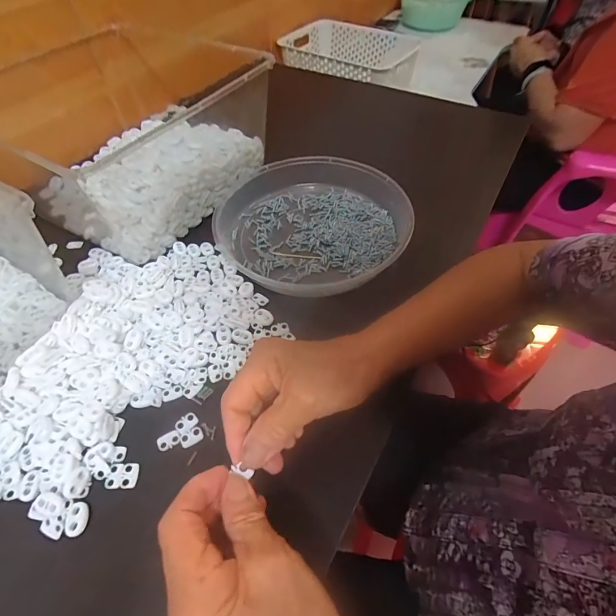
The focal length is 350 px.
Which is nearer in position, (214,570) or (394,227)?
(214,570)

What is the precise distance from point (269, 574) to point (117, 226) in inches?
14.65

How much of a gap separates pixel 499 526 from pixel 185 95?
0.798 m

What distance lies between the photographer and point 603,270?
24.4 centimetres

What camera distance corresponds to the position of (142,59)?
60.9 cm

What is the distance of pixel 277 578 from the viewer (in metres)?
0.166

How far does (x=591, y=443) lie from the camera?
228mm

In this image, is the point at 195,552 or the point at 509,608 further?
the point at 509,608

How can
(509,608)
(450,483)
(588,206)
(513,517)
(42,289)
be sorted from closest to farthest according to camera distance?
1. (509,608)
2. (513,517)
3. (450,483)
4. (42,289)
5. (588,206)

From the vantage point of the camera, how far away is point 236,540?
0.620 ft

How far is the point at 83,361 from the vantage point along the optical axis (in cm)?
32.5

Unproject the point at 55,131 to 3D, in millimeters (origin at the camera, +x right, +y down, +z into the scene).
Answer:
(-379, -264, 532)

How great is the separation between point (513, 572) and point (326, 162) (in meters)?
0.476

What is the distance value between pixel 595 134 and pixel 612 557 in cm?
94.6

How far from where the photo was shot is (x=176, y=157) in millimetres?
456

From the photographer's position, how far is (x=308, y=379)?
0.719 ft

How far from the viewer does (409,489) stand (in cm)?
52.9

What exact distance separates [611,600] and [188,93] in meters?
0.842

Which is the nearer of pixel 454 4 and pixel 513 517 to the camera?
pixel 513 517

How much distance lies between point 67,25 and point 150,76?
15.0 cm

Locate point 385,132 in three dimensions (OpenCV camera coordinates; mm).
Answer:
(188, -426, 862)

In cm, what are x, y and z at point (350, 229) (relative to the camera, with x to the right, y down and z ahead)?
(5.4, -9.8, 44.5)

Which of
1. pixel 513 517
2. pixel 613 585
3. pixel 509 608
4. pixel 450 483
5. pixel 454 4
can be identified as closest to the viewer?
pixel 613 585
